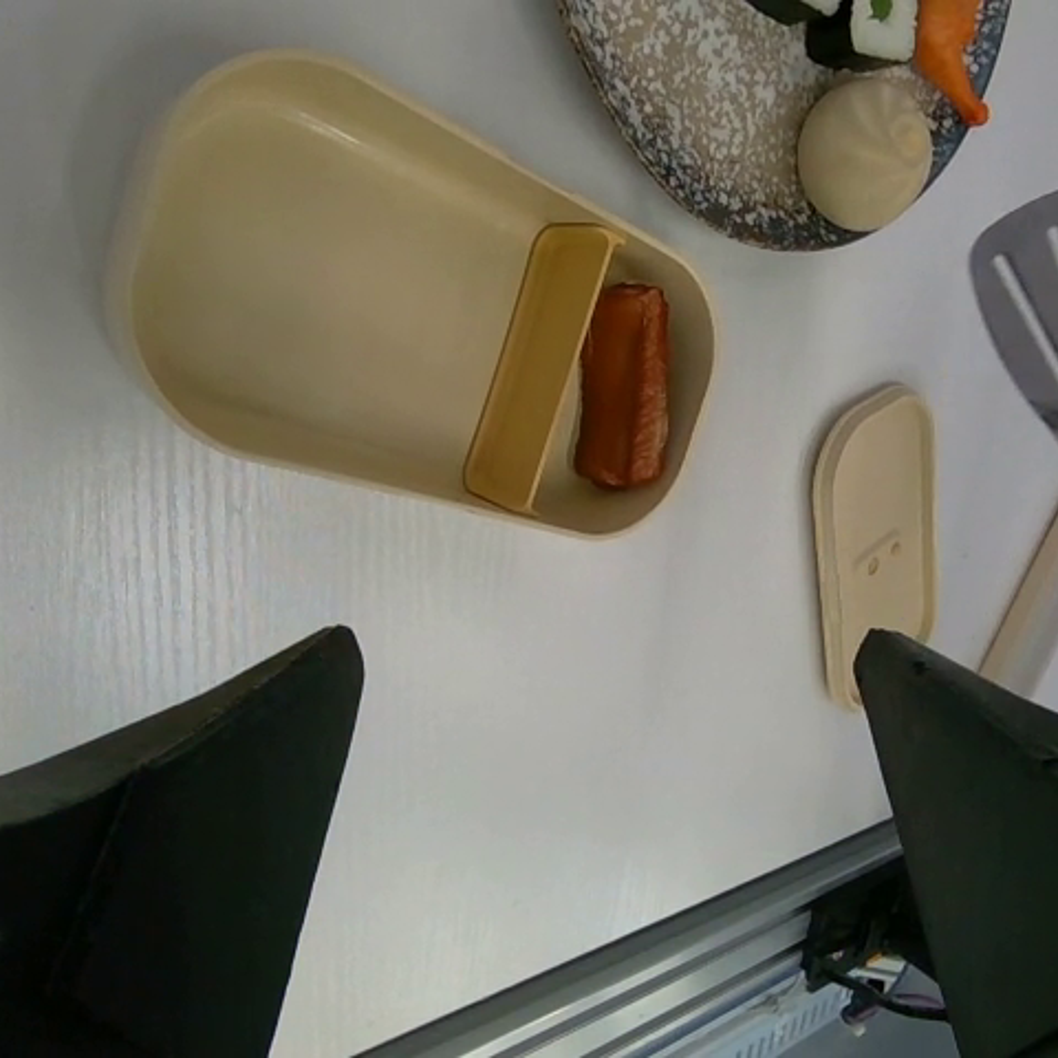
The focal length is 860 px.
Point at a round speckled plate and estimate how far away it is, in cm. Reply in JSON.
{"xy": [706, 87], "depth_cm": 31.8}
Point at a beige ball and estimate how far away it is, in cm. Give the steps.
Location: (865, 144)
Opposite edges: (799, 154), (931, 154)
Size in the image = 931 - 799 = 132 px
Real size ≈ 5.3 cm
Depth = focal length × real size / size in the image = 860 × 5.3 / 132 = 34.5 cm
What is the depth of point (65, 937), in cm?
6.9
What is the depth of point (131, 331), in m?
0.194
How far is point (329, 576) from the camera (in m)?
0.285
